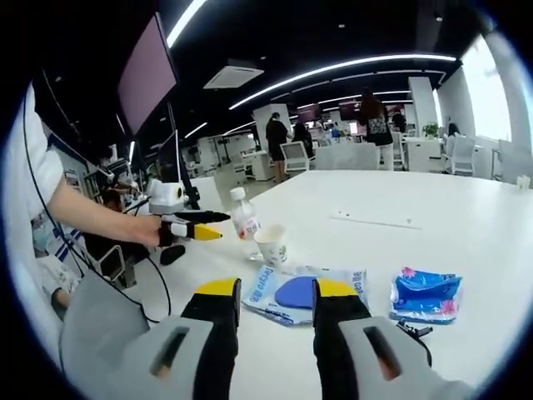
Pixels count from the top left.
Can you measure the bottle seen at (243, 214) to the paper cup seen at (269, 237)? A rough figure will do. Spell it out.
Answer: Three inches
Estimate how far from the lens the bottle is. A rough figure will do. Spell it out.
Answer: Fifteen inches
Along the viewing direction, how far away is the white cap? A rough figure will do. Spell it out.
Answer: Fifteen inches
open gripper how much for the paper cup seen at (269, 237)? A rough figure will do. Spell it out.
Answer: Two inches
What is the depth value of the paper cup seen at (269, 237)? A rough figure will do. Spell it out.
Answer: Fifteen inches
